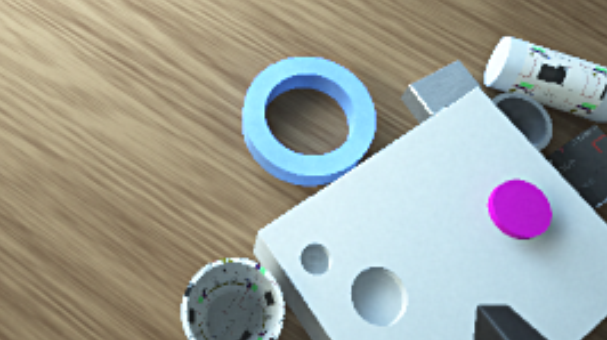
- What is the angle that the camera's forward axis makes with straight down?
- 22°.
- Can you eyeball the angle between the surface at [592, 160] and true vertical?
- 54°.
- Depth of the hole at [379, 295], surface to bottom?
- 1 cm.
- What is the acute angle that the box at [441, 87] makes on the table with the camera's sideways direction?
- 32°.
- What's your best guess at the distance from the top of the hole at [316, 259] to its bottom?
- 1 cm.
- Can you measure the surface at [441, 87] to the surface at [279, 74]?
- 14 cm.
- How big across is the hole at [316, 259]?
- 2 cm.
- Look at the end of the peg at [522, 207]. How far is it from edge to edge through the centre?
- 4 cm.
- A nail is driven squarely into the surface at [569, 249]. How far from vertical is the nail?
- 0°.
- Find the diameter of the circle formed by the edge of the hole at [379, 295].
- 4 cm.
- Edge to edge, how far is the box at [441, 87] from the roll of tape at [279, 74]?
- 4 cm.
